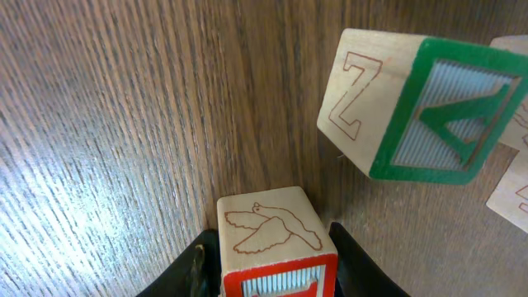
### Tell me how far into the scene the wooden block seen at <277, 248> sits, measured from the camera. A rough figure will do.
7 cm

